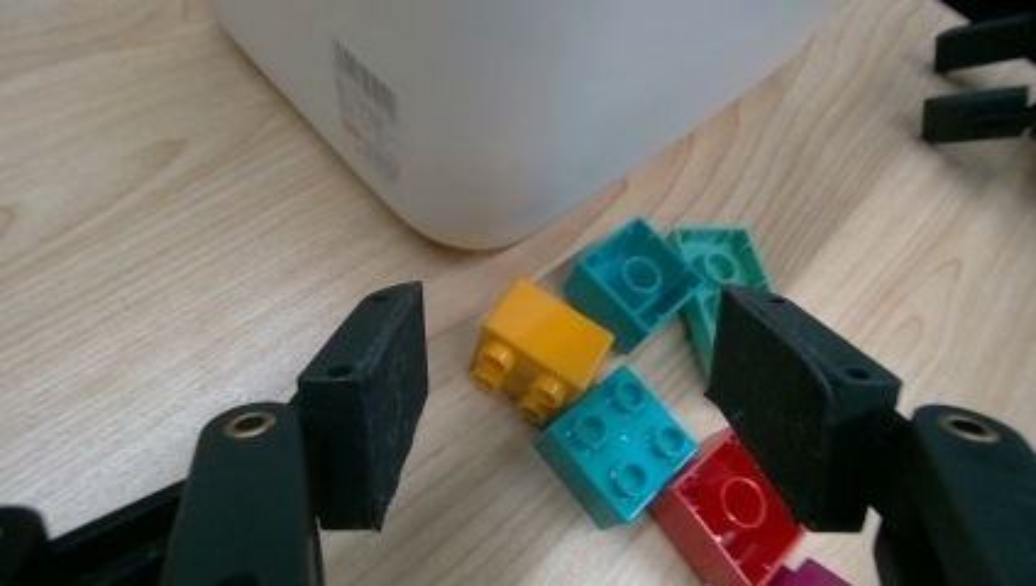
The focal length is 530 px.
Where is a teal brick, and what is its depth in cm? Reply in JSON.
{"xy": [616, 445], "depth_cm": 14.4}
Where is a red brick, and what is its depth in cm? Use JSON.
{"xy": [726, 506], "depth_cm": 14.6}
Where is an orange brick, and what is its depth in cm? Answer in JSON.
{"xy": [546, 343], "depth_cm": 13.9}
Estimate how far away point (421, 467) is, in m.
0.147
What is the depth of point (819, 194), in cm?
24.2
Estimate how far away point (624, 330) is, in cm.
16.6
